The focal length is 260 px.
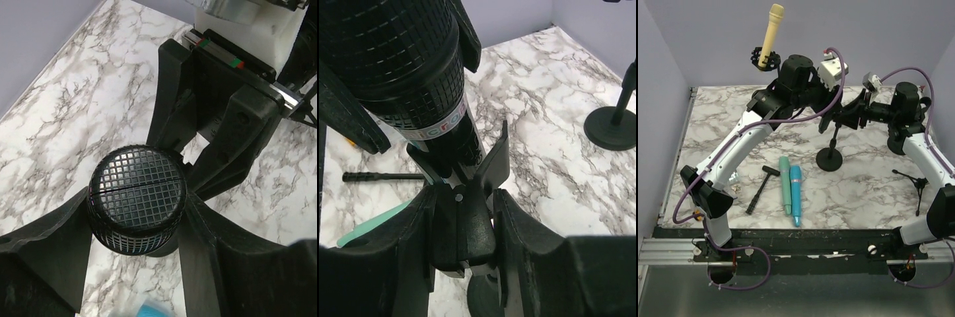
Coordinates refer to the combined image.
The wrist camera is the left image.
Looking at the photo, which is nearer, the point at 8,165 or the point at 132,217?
the point at 132,217

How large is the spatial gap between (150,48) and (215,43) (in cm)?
52.9

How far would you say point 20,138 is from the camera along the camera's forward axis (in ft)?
1.815

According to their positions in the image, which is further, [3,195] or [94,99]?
[94,99]

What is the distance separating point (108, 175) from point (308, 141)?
0.548 meters

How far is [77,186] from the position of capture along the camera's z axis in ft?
1.691

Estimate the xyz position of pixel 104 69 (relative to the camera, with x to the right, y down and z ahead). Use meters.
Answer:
(-0.128, -0.212, 0.613)

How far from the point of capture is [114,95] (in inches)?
23.19

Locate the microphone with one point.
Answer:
(138,198)

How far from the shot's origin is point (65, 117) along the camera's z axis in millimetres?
570

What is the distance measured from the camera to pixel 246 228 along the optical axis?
0.488 metres

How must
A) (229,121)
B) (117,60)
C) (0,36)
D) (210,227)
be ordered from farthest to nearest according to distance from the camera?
(117,60) → (0,36) → (229,121) → (210,227)

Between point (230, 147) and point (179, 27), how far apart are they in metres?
0.596

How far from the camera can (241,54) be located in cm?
14.0

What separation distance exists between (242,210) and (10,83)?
22.07 inches

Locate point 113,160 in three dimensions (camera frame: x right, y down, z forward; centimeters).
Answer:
(-2.1, 0.1, 12.1)

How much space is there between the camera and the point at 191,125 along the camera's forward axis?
21.5cm

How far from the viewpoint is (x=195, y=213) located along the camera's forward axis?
111 millimetres
